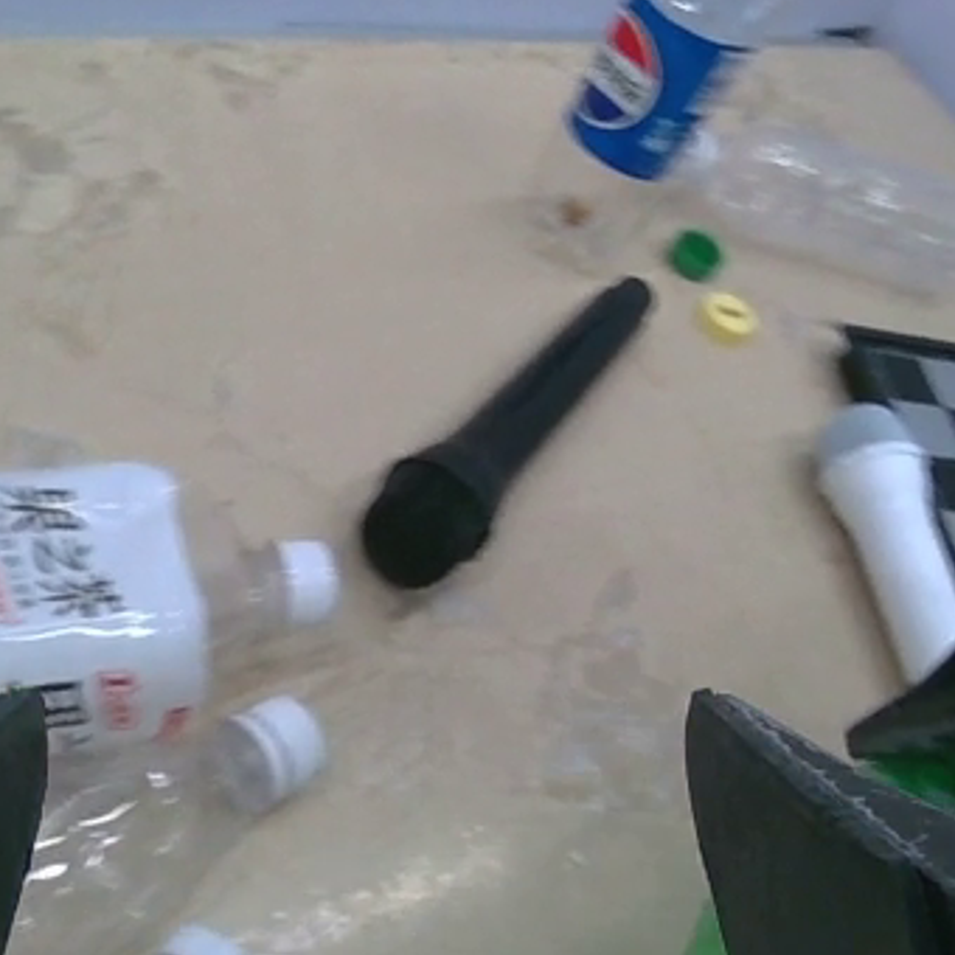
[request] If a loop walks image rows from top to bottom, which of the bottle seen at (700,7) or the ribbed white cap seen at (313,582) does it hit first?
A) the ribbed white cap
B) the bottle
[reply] B
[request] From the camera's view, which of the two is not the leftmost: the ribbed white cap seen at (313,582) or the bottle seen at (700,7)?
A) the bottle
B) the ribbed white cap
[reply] A
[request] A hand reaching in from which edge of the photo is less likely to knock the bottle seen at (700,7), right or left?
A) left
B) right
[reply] A
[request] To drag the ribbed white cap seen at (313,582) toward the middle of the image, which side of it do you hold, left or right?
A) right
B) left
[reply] A
